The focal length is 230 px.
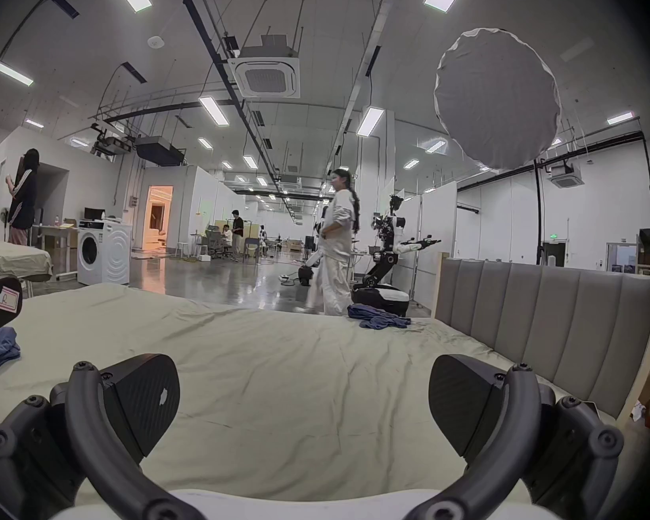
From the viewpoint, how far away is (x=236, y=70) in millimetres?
2402

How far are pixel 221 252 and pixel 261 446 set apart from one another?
7.255 meters

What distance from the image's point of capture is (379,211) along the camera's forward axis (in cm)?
641.2

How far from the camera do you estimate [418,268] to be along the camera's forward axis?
354.7cm

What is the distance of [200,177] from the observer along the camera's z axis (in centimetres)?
644.6

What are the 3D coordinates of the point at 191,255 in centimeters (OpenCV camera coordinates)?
(-425.2, -12.7, 636.3)

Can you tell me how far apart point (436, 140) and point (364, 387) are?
896.0cm

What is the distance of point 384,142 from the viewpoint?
6.331m

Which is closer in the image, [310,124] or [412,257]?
[412,257]

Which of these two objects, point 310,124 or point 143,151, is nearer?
point 143,151

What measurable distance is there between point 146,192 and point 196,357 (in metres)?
8.392

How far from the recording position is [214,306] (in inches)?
39.09

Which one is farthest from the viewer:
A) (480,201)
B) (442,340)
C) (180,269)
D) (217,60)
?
(480,201)

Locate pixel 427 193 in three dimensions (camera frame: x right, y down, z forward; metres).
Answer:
(1.663, -1.044, 3.299)

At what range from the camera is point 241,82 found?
271.3 cm

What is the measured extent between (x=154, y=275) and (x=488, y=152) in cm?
489.9

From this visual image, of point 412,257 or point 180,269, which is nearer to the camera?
point 412,257

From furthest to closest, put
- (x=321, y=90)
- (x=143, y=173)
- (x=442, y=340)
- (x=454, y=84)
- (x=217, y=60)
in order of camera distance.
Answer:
(x=143, y=173)
(x=321, y=90)
(x=217, y=60)
(x=454, y=84)
(x=442, y=340)

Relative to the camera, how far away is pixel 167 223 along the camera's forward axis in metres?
6.351

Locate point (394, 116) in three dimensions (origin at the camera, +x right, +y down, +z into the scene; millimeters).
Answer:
(2430, -4720, 6328)

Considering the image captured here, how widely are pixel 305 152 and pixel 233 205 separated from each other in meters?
3.471

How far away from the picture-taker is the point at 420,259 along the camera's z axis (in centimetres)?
350.9

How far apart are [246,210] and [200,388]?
8.005 metres
